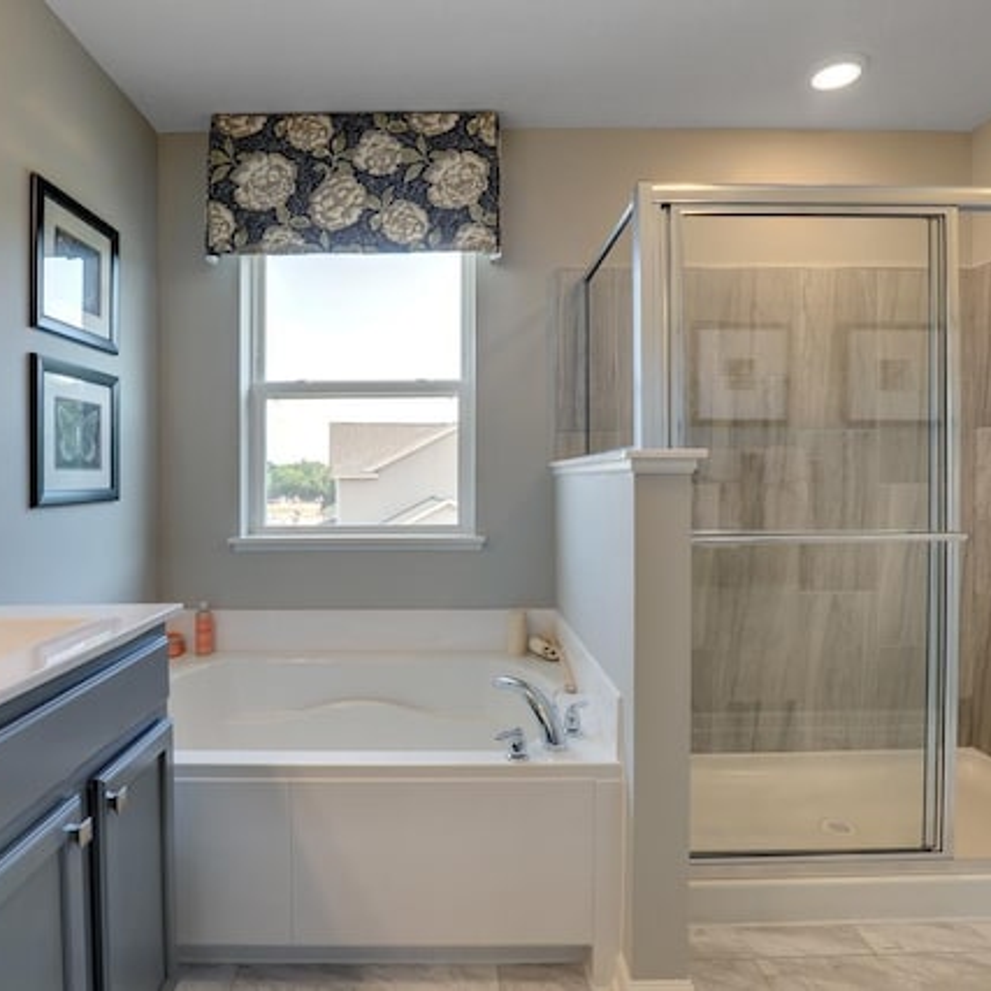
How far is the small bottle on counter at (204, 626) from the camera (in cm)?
258.8
